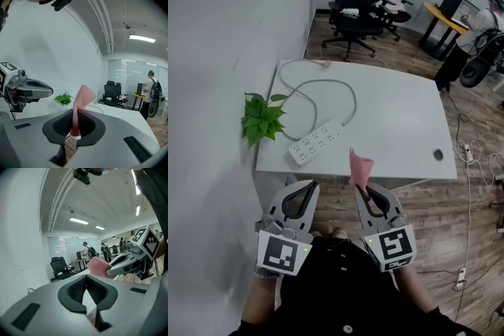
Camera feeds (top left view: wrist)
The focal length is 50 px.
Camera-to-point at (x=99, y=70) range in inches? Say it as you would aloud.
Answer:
Seventy-nine inches.
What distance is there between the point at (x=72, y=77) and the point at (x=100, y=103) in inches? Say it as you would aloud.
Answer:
Ninety-four inches.
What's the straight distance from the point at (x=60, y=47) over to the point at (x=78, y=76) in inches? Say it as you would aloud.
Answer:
Eighteen inches.
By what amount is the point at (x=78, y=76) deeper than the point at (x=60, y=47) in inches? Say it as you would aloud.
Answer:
Fourteen inches.
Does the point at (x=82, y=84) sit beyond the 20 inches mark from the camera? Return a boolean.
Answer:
True
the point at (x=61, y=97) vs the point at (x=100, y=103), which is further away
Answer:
The point at (x=100, y=103).
